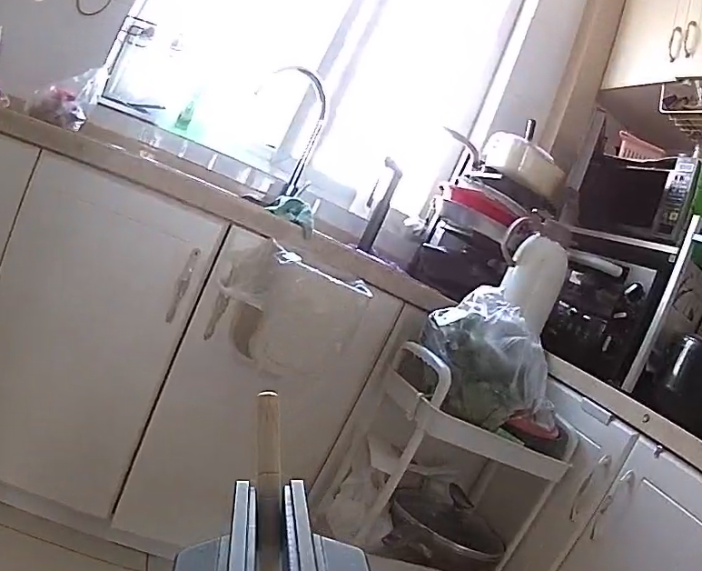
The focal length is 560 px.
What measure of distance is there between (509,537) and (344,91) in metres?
1.36

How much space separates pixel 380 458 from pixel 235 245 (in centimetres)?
48.4

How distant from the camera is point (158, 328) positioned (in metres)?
0.99

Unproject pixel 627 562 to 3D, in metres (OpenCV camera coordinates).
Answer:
(0.529, 0.476, 0.842)

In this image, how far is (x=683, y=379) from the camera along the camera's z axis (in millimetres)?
1125

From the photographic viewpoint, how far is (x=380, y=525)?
100.8 centimetres

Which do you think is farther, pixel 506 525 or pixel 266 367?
pixel 506 525

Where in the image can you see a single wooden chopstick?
[267,438]

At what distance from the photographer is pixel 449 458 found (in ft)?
4.11

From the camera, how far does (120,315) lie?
966 millimetres

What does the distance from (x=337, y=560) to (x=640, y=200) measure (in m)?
1.72

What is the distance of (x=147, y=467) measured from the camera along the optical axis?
1031mm

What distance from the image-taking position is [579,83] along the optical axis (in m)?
1.84

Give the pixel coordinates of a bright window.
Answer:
(301,132)

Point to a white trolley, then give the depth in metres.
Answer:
[443, 459], 1.241 metres

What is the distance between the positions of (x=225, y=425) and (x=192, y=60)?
1.11 m

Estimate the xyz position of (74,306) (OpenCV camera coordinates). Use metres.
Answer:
(-0.504, 0.030, 0.937)

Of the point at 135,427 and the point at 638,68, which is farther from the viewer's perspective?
the point at 638,68

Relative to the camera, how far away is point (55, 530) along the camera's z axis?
3.292 feet

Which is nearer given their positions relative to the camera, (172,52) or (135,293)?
(135,293)
